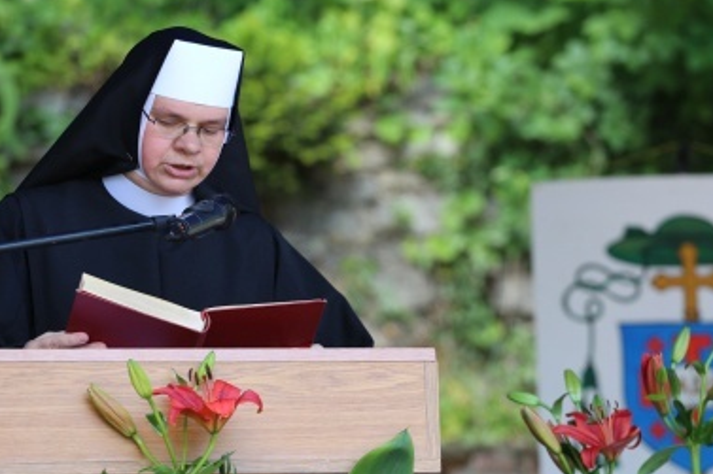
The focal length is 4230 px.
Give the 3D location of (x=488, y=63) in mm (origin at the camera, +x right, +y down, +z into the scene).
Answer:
(526, -691, 16774)

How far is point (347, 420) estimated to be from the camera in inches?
229

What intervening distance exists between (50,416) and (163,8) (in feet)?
36.3

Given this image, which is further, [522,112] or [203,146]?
[522,112]

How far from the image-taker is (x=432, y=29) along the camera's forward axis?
55.5 feet

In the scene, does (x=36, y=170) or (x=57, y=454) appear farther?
(x=36, y=170)

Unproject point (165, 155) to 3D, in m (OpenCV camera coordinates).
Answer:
(-0.33, -0.14, 7.29)

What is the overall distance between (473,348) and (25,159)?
77.0 inches

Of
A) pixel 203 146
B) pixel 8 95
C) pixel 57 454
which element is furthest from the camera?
pixel 8 95

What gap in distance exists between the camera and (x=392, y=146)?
16716 mm

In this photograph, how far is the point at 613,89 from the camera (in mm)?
16806

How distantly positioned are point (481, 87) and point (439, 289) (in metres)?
0.82

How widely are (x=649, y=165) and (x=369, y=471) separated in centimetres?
1131

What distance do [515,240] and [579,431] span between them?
37.1ft

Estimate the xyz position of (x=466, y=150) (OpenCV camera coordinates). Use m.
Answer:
(0.43, -0.34, 16.75)

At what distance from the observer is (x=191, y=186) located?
7351 millimetres

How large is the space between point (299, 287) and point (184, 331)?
5.51 feet

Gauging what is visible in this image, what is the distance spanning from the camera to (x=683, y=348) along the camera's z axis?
5595 mm

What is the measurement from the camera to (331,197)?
1656cm

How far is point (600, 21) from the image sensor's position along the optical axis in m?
16.5

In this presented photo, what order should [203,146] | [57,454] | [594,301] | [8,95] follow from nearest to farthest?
1. [57,454]
2. [203,146]
3. [594,301]
4. [8,95]

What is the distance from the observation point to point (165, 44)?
742 cm

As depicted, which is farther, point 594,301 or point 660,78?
point 660,78
